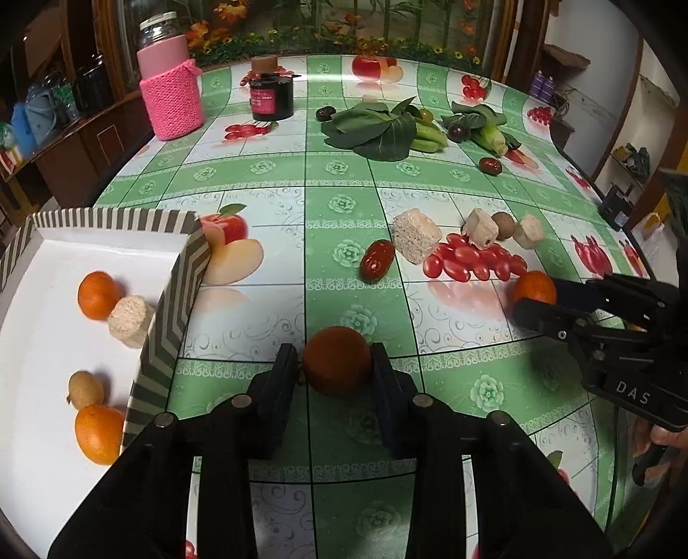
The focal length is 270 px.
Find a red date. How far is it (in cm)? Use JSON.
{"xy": [378, 266], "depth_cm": 14.6}
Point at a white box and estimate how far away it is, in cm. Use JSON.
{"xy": [168, 317], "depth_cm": 11.0}
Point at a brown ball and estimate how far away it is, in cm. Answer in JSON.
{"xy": [503, 225], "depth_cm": 17.0}
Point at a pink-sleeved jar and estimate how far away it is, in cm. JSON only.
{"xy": [170, 92], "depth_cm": 22.0}
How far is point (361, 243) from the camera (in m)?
0.174
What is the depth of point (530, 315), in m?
0.123
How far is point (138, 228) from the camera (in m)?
0.140
